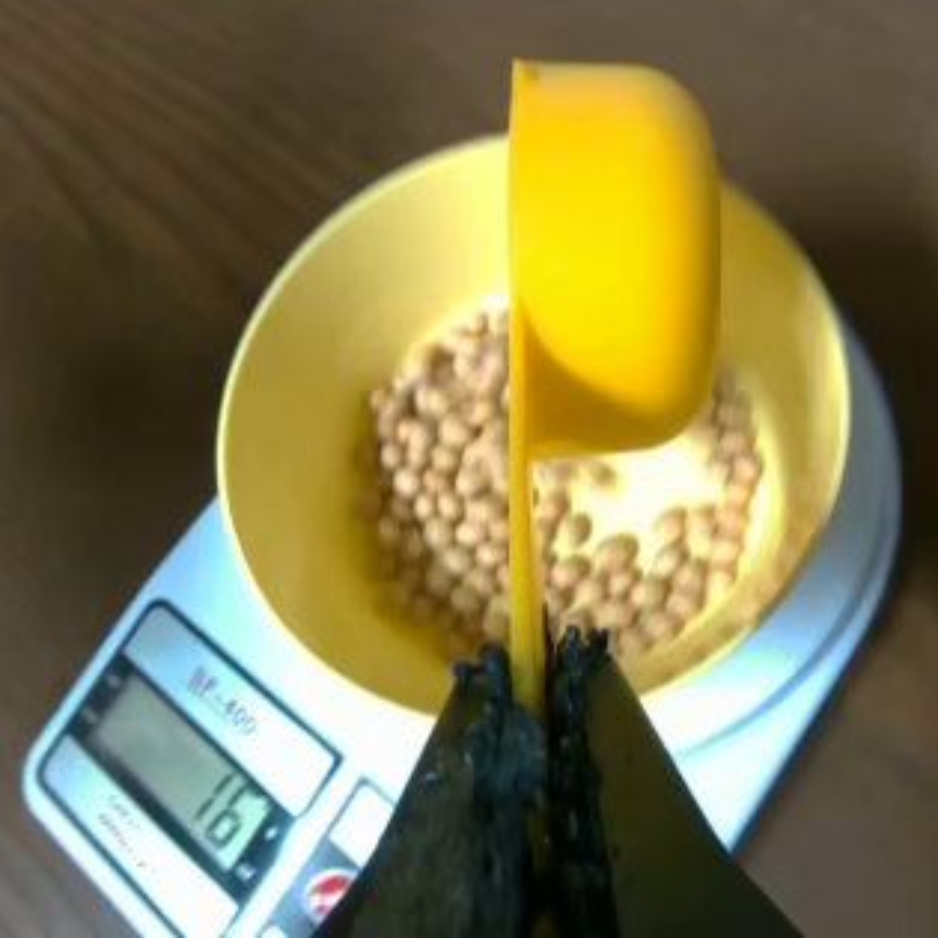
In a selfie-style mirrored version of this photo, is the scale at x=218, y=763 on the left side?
no
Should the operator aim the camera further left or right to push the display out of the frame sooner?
right
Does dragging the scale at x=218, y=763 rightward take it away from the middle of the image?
no
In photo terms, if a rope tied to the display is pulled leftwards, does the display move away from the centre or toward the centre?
away from the centre
